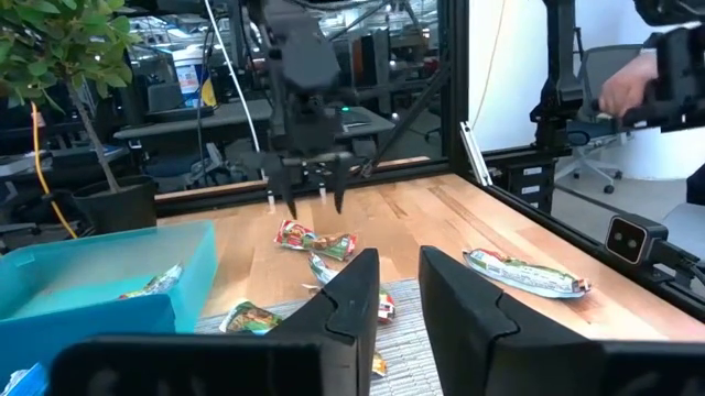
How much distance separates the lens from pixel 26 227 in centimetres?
315.0

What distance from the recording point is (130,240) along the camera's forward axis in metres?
0.488

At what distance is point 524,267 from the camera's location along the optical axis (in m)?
0.389

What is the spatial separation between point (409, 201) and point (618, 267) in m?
0.340

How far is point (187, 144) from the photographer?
102.2 cm

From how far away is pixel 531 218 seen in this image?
55.9 centimetres

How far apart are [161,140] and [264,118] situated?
0.983 feet

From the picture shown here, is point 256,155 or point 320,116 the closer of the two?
point 320,116

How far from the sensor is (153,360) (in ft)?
0.117

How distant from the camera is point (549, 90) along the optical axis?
2.558 feet

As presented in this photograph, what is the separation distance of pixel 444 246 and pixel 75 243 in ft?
1.643

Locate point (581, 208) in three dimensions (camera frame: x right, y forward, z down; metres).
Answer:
(1.501, 2.357, 0.047)

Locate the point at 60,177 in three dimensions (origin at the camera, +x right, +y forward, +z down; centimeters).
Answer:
(-147.2, 175.3, -11.9)

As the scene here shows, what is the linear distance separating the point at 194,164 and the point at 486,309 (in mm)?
1111

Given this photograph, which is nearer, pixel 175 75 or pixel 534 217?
pixel 534 217

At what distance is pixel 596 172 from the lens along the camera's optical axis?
2.742 m

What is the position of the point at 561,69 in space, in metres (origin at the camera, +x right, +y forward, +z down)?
(0.432, 0.743, -0.277)

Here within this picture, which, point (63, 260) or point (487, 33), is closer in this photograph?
point (63, 260)

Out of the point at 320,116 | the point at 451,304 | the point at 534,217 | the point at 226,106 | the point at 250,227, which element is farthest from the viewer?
the point at 226,106

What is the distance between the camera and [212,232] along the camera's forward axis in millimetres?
485

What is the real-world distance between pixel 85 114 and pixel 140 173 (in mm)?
527

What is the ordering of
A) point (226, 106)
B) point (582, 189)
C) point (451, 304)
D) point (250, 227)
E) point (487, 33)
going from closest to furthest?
point (451, 304), point (250, 227), point (487, 33), point (226, 106), point (582, 189)

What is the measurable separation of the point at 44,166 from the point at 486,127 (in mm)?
2045
